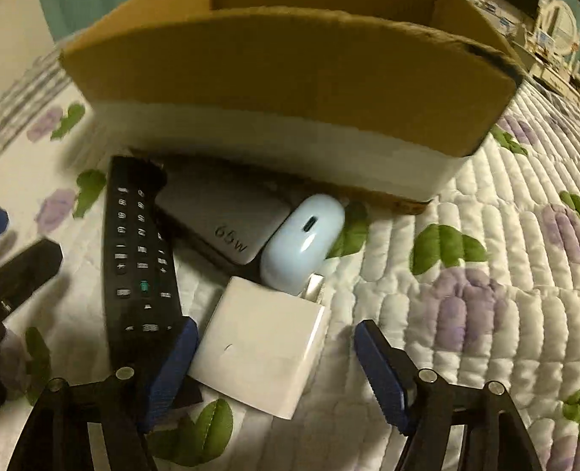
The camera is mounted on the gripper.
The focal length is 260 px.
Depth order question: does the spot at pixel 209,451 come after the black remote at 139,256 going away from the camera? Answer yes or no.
no
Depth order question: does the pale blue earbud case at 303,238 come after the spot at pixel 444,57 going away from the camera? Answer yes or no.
yes
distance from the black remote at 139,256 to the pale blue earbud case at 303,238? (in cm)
8.2 cm
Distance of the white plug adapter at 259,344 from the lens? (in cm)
9.8 cm
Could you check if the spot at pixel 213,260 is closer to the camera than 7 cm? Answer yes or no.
no
